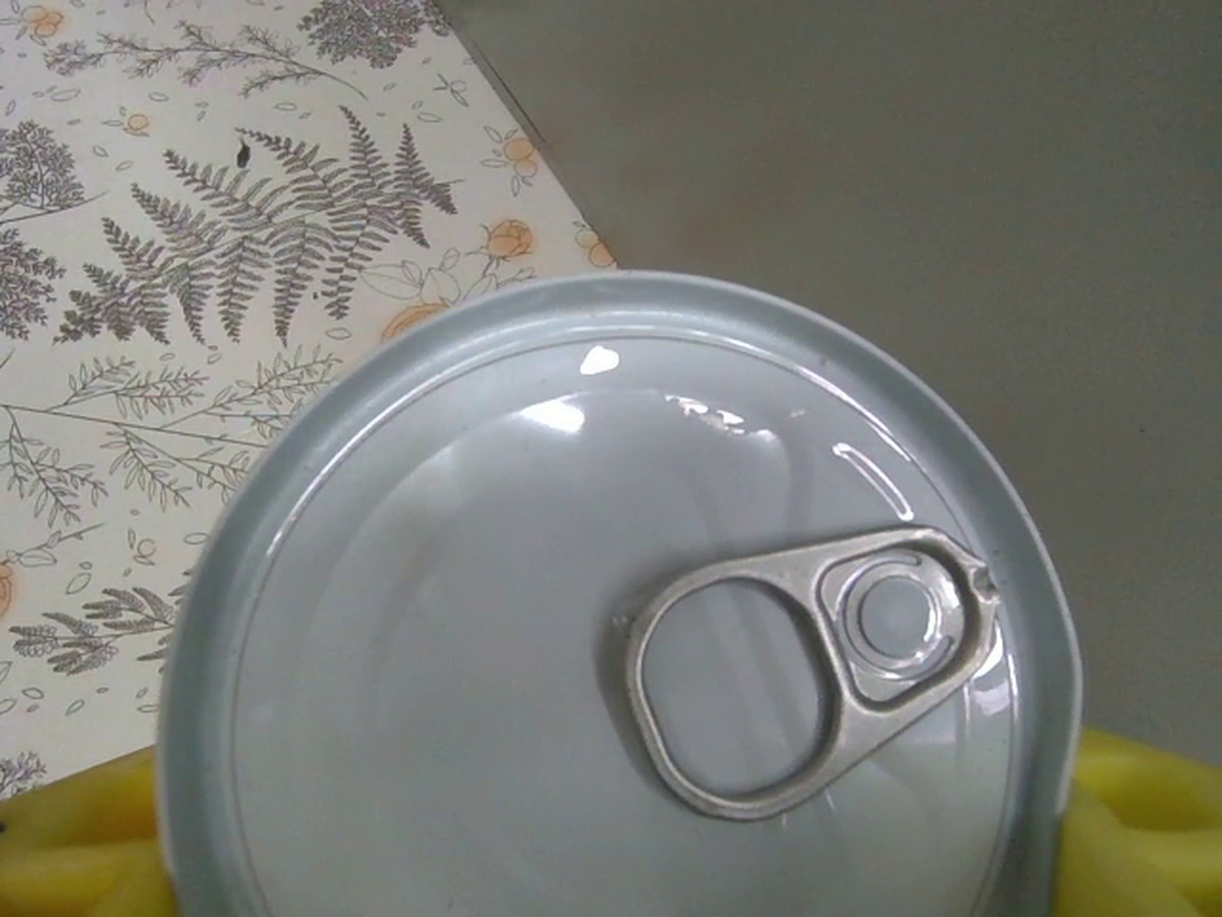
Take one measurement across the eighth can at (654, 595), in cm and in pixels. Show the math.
Physical size: about 8.3 cm
Opposite edges: (189, 595), (1062, 595)
Apparent size = 1062 - 189 = 873 px
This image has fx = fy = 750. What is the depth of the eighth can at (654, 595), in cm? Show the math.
Depth = focal length * physical size / apparent size = 750 * 8.3 / 873 = 7.1 cm
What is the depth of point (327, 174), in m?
0.304
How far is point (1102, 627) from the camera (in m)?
0.160
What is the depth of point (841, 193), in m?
0.166
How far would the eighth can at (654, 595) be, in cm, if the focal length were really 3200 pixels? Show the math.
Depth = focal length * physical size / apparent size = 3200 * 8.3 / 873 = 30.4 cm
